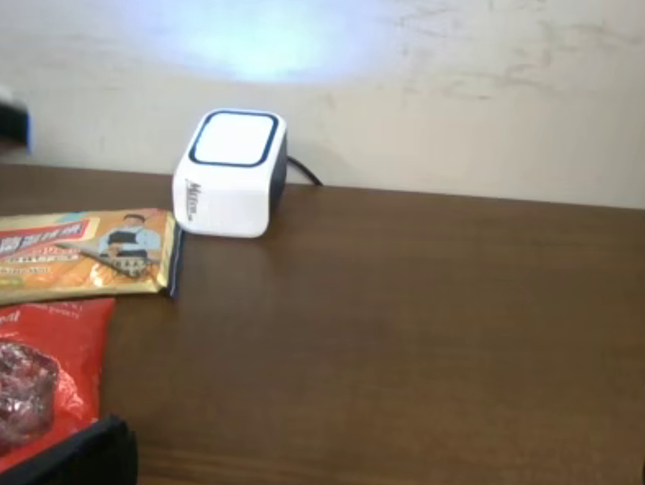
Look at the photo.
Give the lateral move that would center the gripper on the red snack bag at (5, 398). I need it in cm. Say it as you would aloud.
left nineteen centimetres
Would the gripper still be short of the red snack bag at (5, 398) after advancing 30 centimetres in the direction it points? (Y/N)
N
